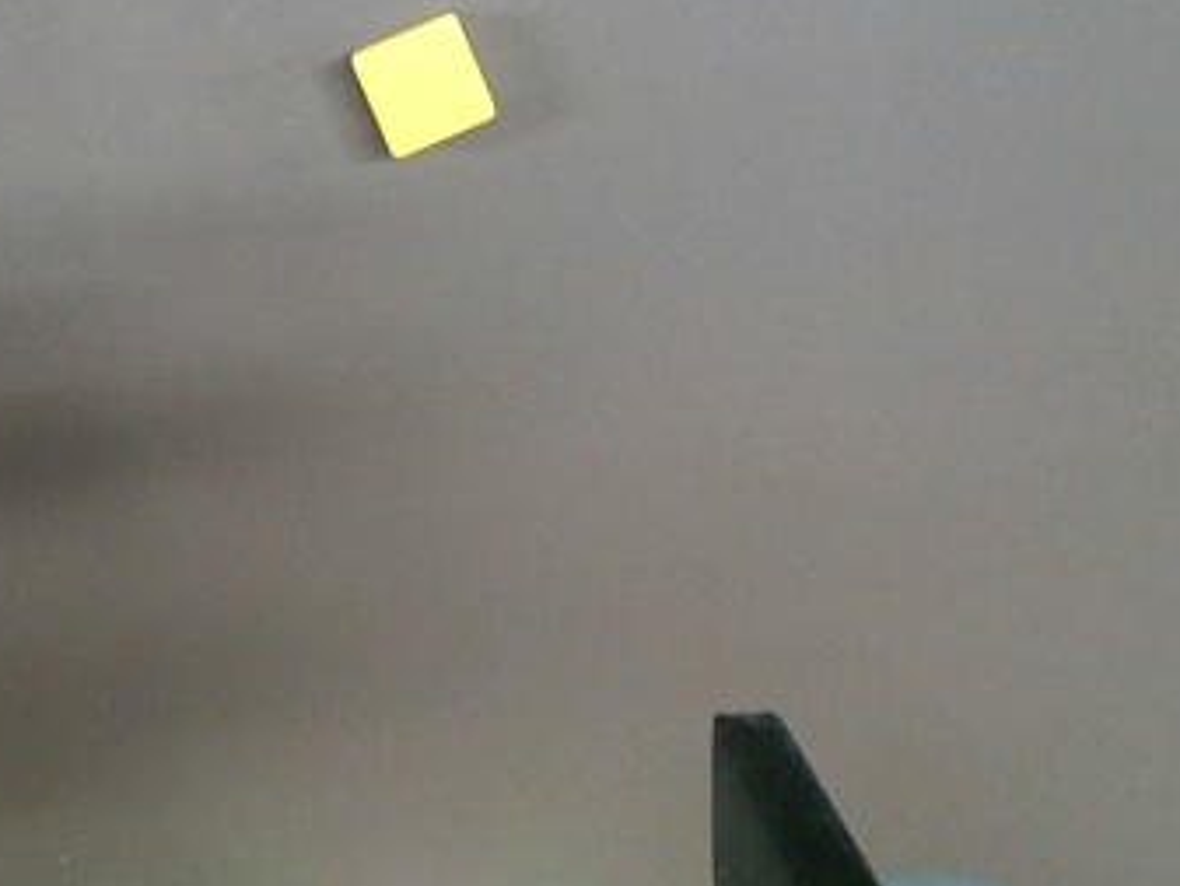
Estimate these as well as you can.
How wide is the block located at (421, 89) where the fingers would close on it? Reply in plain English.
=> The real-world width of the block located at (421, 89) is close to 2.1 inches.
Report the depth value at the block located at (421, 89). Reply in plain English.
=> Seen from the camera, the block located at (421, 89) lies at a depth of 23.9 inches.
